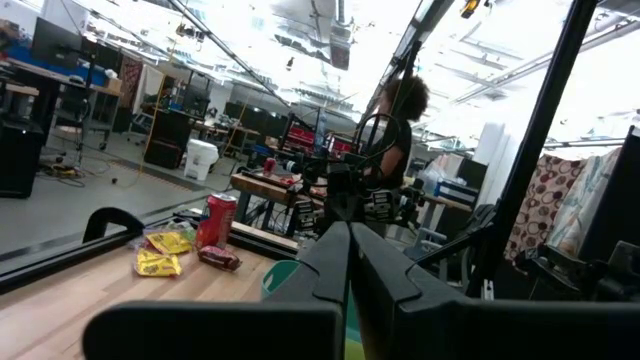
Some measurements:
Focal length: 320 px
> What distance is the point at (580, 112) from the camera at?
It's roughly 399 centimeters from the lens.
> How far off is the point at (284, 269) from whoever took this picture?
56 centimeters from the camera.
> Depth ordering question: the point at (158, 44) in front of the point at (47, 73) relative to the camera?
no
